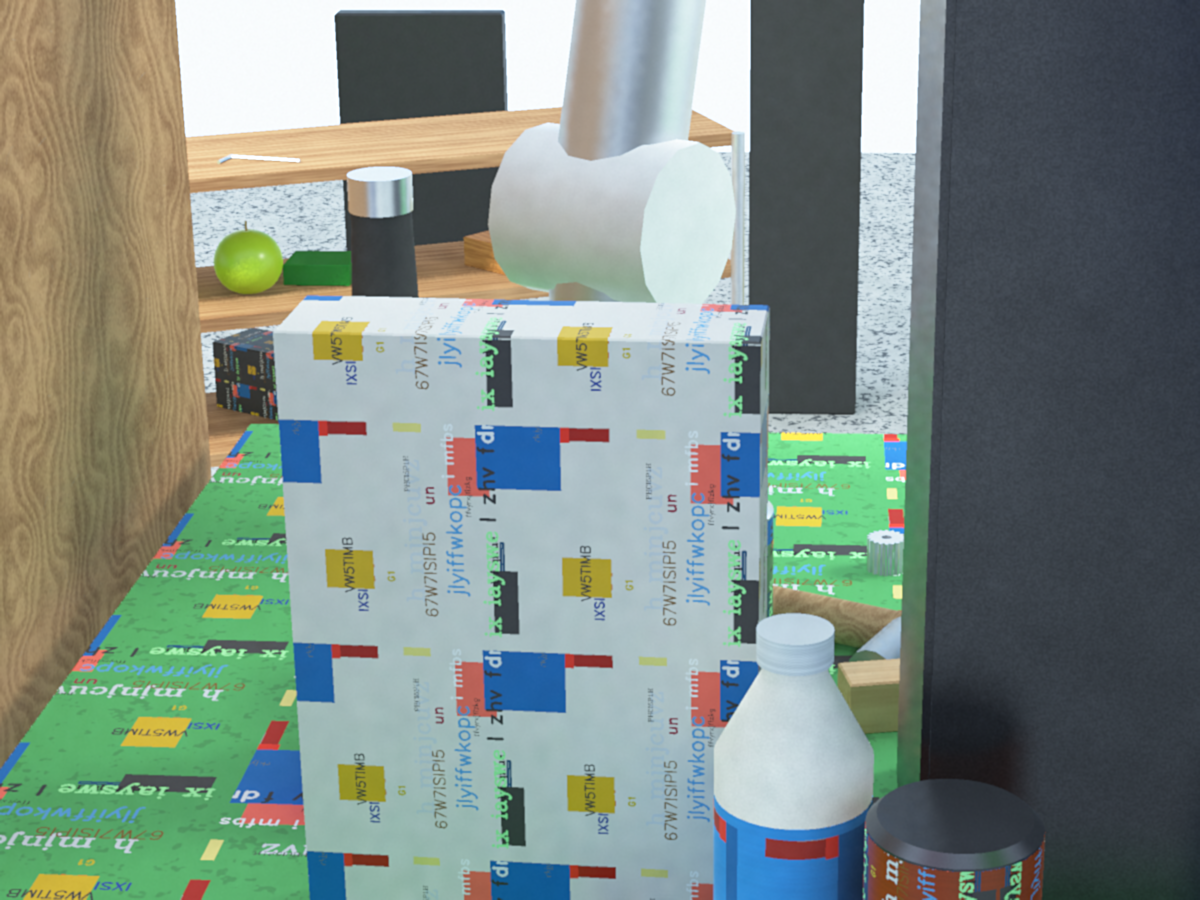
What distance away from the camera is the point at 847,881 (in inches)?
35.72

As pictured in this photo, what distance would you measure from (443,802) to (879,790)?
25.6 centimetres

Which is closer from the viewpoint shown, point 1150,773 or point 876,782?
point 1150,773

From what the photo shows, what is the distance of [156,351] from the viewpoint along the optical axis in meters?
1.563

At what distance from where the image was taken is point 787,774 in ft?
2.912

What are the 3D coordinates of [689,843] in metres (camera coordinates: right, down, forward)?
(0.037, 0.165, 0.975)

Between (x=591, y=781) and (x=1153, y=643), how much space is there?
0.788 feet

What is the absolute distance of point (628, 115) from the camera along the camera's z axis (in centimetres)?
137.4

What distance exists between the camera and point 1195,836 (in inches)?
35.74

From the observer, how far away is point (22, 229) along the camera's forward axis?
1297 millimetres

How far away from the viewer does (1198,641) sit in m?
0.881

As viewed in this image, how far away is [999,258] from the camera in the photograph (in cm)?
83.8

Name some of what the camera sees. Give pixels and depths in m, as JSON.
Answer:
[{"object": "gear", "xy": [885, 553], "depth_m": 1.389}]

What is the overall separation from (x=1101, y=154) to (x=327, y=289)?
1.610 meters

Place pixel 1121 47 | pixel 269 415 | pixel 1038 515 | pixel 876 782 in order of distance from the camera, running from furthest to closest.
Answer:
pixel 269 415
pixel 876 782
pixel 1038 515
pixel 1121 47

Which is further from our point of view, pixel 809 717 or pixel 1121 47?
pixel 809 717

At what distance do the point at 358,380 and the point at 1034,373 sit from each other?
0.870 feet

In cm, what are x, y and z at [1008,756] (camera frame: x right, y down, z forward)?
(15.9, 11.9, 90.4)
